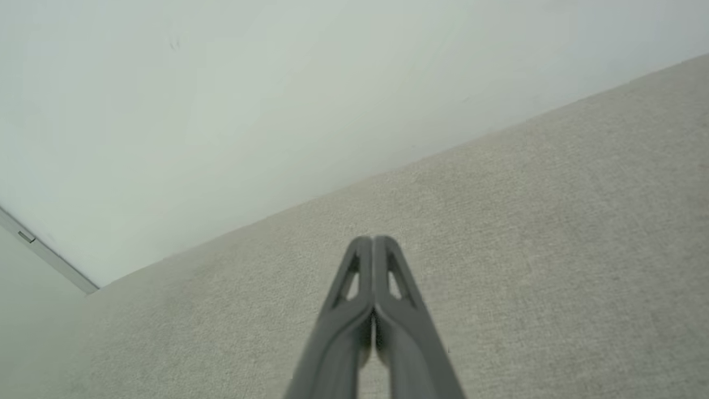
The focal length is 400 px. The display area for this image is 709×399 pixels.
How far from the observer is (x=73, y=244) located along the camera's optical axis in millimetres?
967

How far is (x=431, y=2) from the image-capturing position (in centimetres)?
56.0

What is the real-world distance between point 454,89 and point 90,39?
59.8cm

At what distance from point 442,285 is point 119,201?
815 mm

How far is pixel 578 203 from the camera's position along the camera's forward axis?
0.287 m

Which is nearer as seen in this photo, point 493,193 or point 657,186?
point 657,186

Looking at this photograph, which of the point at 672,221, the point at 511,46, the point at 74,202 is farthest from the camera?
the point at 74,202

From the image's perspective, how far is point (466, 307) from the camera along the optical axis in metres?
0.257

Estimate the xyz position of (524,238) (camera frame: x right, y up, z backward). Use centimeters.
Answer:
(12.4, -2.8, -28.2)

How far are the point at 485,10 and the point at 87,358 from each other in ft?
2.259

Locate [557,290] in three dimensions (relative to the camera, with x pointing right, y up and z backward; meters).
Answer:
(0.126, -0.056, -0.236)

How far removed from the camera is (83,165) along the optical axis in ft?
2.689

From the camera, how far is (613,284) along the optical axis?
0.223m

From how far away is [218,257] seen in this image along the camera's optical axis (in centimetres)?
52.7

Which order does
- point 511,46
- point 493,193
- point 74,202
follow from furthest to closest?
point 74,202 → point 511,46 → point 493,193

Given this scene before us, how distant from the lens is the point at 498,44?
1.883 ft

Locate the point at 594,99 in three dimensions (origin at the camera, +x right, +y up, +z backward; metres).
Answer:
(0.256, 0.107, -0.416)

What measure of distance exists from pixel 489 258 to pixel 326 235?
19.0 centimetres

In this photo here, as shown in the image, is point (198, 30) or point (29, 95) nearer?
point (198, 30)

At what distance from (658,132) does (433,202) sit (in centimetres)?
19.3

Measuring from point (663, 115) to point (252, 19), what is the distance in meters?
0.539

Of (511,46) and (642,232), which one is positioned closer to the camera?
(642,232)

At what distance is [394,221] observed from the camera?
0.383 m
